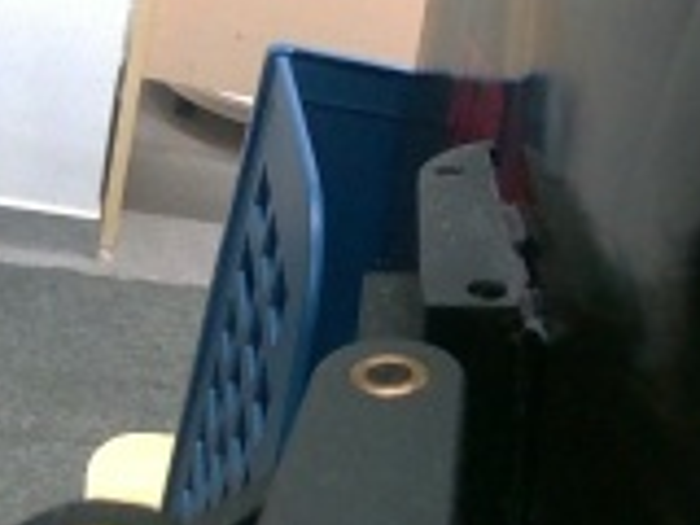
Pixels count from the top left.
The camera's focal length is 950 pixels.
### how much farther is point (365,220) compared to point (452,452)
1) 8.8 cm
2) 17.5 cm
2

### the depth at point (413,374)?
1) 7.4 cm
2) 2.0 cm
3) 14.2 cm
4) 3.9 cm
1

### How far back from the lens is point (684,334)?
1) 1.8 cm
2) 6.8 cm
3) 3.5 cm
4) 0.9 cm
2

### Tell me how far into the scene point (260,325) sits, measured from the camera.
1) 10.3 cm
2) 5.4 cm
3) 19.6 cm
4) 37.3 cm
3

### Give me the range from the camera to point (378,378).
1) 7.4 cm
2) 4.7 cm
1

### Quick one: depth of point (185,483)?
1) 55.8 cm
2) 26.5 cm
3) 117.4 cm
2

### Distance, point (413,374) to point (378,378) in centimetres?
0.3 cm

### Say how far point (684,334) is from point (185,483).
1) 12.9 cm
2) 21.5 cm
2

